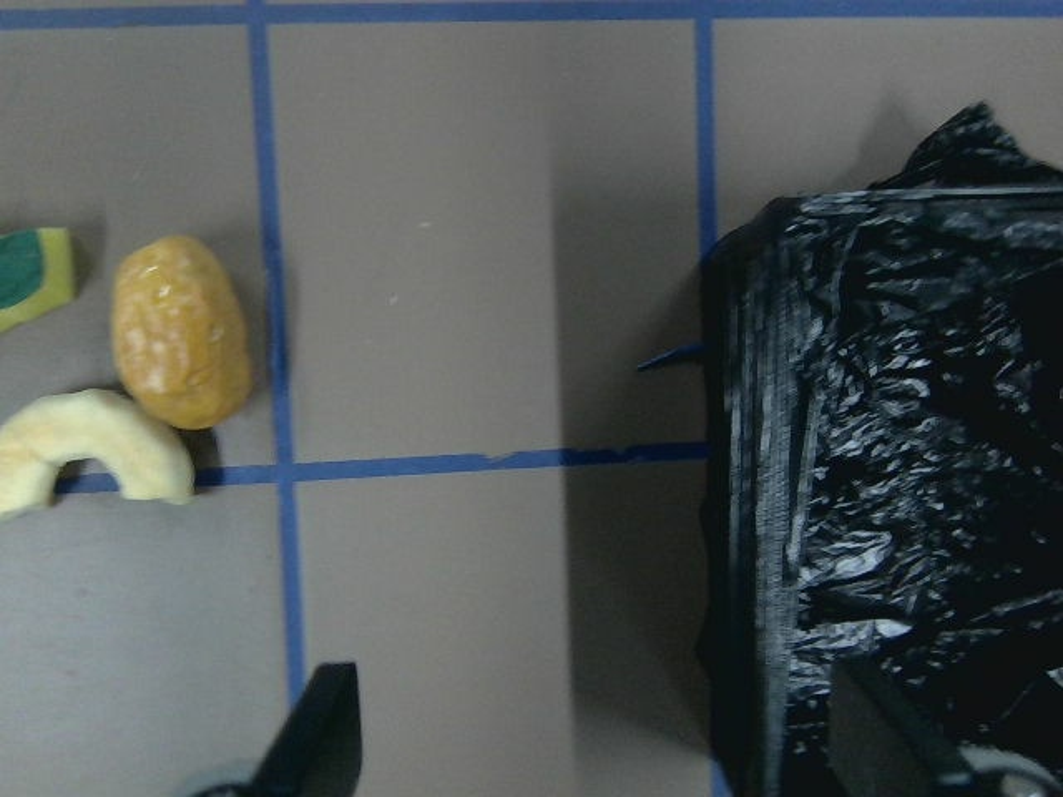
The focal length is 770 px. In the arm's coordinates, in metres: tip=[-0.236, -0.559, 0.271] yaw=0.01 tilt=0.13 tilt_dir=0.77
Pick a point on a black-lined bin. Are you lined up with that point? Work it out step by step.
Black-lined bin: pixel (884, 322)
Going straight down, the gripper lands at: (517, 497)
Offset right in the image ≈ 0.175 m
Offset up in the image ≈ 0.089 m
Image right, in the arm's axes = (cos(yaw), sin(yaw)) = (cos(0.01), sin(0.01)) = (1.000, 0.010)
Image up, in the arm's axes = (-sin(yaw), cos(yaw)) = (-0.010, 1.000)
Move = offset right × image right + offset up × image up = 0.175 × (1.000, 0.010) + 0.089 × (-0.010, 1.000) = (0.174, 0.091) m
Target = tip + move = (-0.236, -0.559) + (0.174, 0.091) = (-0.062, -0.468) m
Distance to move = √(0.174² + 0.091²) = 0.196 m
Lined up (within 0.02 m)? 0.196 ≥ 0.02, so no
